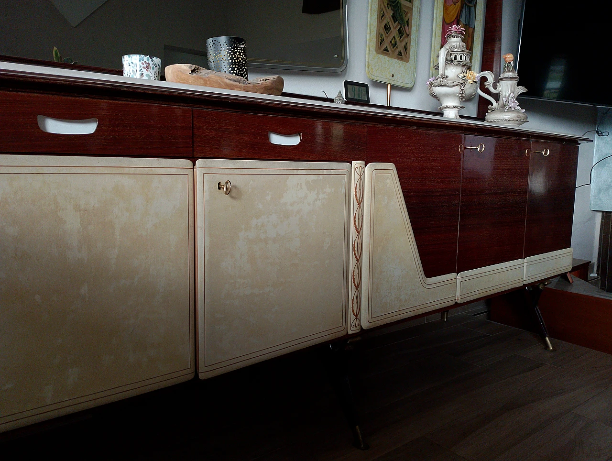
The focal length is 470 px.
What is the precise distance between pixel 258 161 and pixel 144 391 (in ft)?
1.54

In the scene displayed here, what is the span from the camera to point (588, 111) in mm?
2867

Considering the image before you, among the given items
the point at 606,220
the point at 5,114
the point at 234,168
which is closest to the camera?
the point at 5,114

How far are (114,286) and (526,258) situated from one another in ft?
4.52

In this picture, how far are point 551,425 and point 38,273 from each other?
1.29m

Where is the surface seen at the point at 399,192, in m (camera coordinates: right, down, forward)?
(0.24, -0.10, 1.17)

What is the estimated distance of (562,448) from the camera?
116cm

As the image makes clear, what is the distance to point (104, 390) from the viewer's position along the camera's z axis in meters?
0.77

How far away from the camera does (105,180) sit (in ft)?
2.41

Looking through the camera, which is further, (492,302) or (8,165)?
(492,302)

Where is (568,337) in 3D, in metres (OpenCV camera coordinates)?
(1.10, 0.45, 1.95)

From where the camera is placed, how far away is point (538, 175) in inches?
63.2

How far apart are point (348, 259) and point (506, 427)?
654 mm

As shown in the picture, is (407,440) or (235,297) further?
(407,440)

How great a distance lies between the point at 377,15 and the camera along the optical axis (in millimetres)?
1679

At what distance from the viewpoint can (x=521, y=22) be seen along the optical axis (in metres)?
2.18

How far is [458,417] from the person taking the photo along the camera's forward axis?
129 cm

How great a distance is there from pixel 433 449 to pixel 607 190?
249 cm

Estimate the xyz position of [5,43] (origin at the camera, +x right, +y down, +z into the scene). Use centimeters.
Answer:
(-62, -39, 97)

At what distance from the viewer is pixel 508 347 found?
1.88 m

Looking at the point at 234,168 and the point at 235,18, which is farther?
the point at 235,18

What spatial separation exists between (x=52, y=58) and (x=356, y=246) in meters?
0.80

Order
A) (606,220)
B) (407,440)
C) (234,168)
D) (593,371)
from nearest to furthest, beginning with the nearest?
(234,168), (407,440), (593,371), (606,220)
